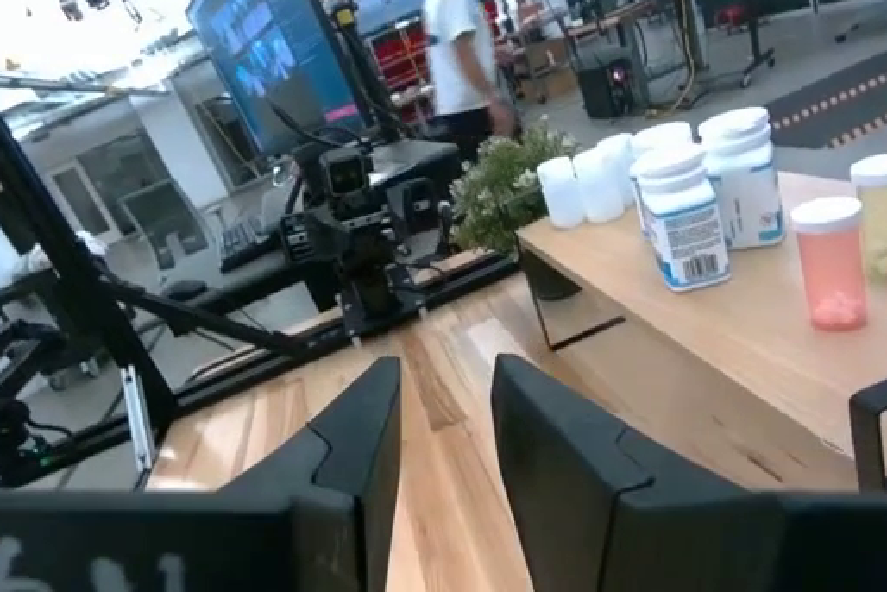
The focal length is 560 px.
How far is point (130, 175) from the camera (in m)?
4.57
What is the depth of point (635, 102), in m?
4.64
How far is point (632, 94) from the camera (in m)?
4.64
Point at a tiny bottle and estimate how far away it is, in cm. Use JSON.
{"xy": [827, 218], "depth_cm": 26.0}
